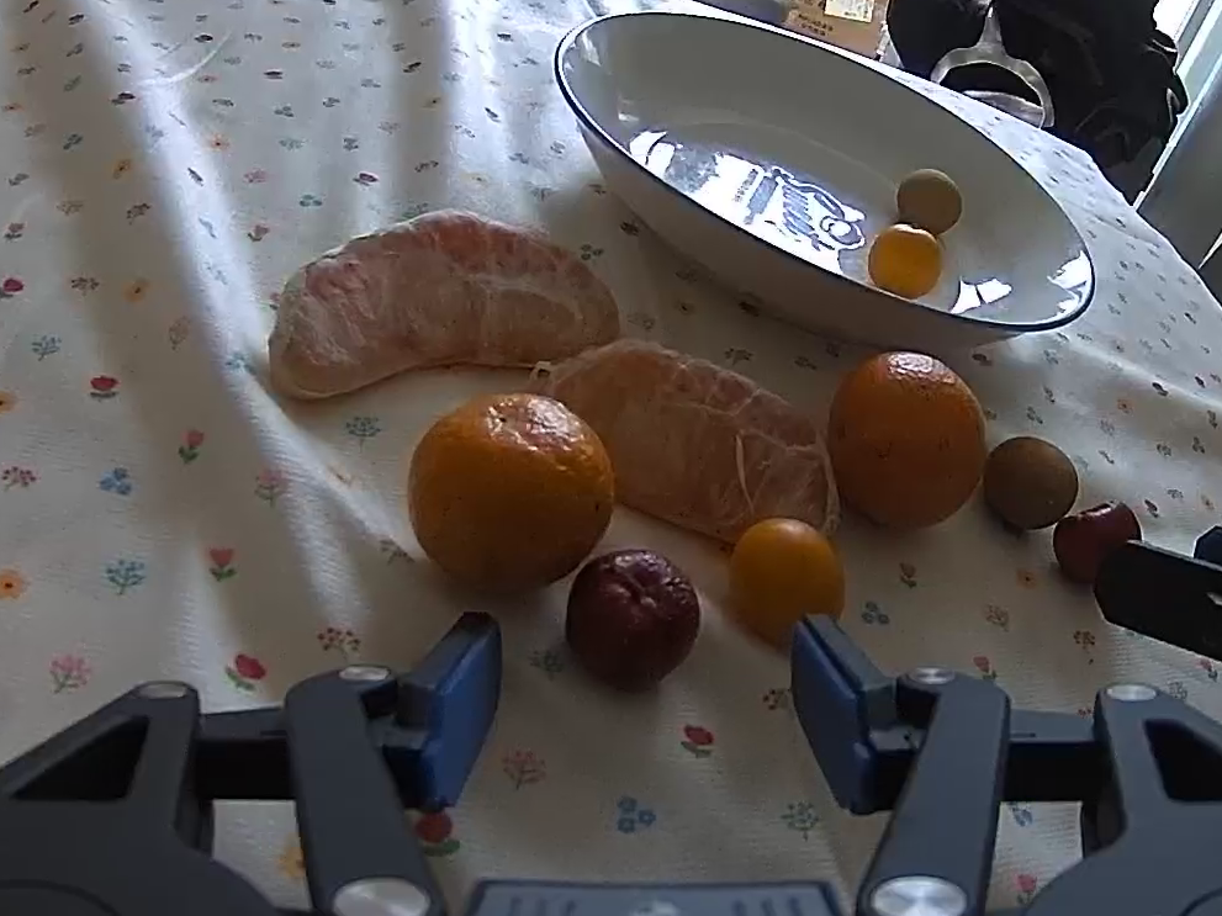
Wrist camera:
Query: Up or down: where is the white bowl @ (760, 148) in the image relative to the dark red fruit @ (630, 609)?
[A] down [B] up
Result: B
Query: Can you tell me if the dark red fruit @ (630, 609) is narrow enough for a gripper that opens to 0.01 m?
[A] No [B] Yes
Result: A
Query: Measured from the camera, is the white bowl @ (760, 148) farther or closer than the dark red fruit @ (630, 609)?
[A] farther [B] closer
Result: A
